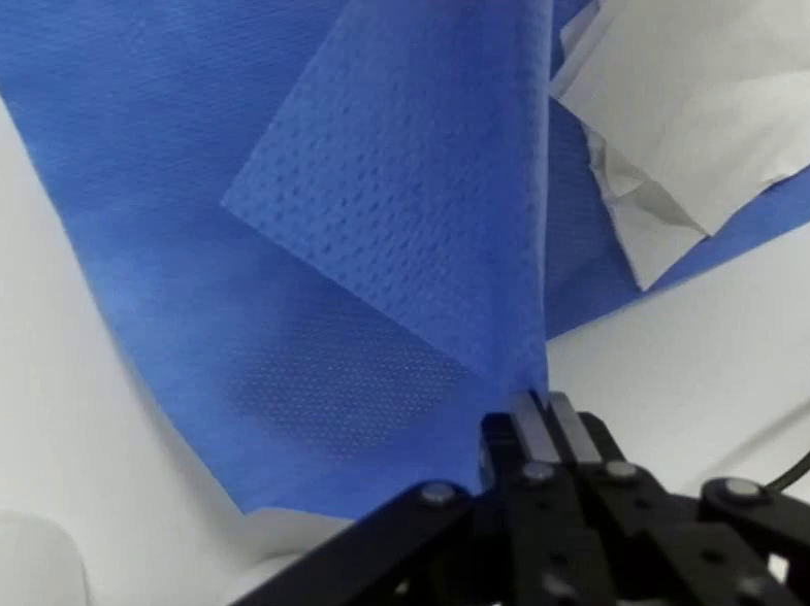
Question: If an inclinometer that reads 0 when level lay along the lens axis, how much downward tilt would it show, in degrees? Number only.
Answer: 55

